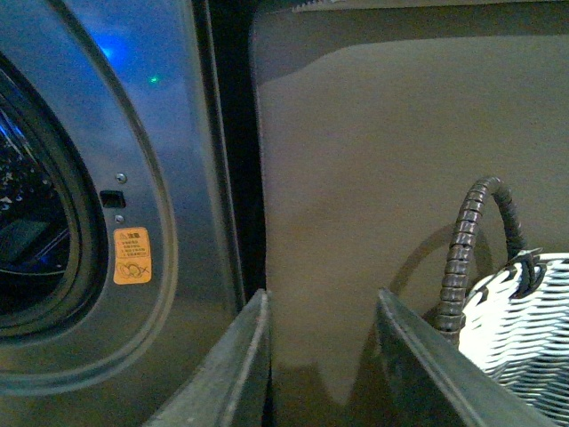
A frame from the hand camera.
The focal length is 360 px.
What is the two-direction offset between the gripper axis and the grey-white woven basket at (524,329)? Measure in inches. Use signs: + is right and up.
7.7, -6.4

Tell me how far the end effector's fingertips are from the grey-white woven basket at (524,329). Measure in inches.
11.3

